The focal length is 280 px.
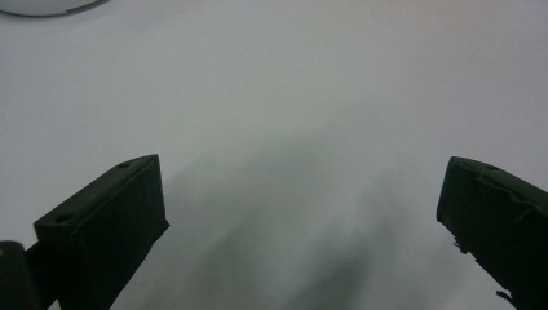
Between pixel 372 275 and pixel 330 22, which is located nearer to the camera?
pixel 372 275

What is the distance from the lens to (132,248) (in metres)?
0.07

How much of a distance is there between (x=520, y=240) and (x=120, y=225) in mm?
93

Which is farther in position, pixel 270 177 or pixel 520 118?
pixel 520 118

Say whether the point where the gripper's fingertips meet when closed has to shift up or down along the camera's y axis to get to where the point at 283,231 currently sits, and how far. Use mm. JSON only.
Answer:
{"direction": "down", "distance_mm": 27}

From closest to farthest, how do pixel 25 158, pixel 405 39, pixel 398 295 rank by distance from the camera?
1. pixel 398 295
2. pixel 25 158
3. pixel 405 39

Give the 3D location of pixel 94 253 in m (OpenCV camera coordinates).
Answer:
(-0.039, 0.021, 0.060)

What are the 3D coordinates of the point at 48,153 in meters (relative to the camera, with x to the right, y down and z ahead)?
(-0.113, -0.001, 0.139)

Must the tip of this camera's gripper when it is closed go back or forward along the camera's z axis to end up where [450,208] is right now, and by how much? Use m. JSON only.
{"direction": "back", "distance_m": 0.029}

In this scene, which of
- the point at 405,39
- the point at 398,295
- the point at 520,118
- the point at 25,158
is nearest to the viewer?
the point at 398,295

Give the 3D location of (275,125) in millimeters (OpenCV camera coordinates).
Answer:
(1, -16, 154)

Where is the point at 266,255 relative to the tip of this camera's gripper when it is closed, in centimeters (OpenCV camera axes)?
(-1.3, 3.6, 0.7)

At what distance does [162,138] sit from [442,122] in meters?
0.16

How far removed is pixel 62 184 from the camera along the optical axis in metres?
0.13

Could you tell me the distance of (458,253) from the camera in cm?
12.5

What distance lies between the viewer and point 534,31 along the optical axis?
20.9 centimetres

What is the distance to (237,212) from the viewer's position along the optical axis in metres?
0.13

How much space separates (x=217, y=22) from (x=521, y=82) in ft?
0.68

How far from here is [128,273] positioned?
0.234ft

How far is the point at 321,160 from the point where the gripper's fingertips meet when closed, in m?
0.04

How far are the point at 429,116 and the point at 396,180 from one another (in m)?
0.05

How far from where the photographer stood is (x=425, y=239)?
127mm

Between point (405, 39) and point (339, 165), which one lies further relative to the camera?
point (405, 39)

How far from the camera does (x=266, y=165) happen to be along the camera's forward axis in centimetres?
14.2

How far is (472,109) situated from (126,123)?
7.89 inches

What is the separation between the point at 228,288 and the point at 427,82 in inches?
6.56

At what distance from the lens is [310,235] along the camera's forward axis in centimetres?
12.6
